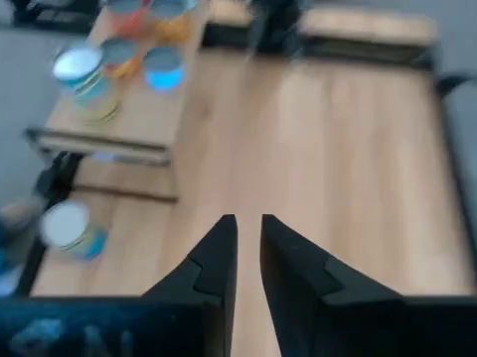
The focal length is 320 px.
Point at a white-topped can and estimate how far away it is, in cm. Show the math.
Pixel: (72, 233)
Edge pixels: (44, 216), (105, 240)
Size in the image = sqrt((105 - 44)**2 + (240 - 216)**2) = 66 px
True size ~ 10.3 cm
Distance from the camera = focal length * true size / size in the image = 320 * 10.3 / 66 = 49.9 cm
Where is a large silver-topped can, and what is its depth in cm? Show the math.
Pixel: (78, 64)
Edge pixels: (71, 48), (102, 120)
Size in the image = sqrt((102 - 71)**2 + (120 - 48)**2) = 78 px
True size ~ 10.5 cm
Distance from the camera = focal length * true size / size in the image = 320 * 10.5 / 78 = 43.1 cm
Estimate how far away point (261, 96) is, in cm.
71.2
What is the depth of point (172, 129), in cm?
48.4
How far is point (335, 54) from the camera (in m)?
0.757
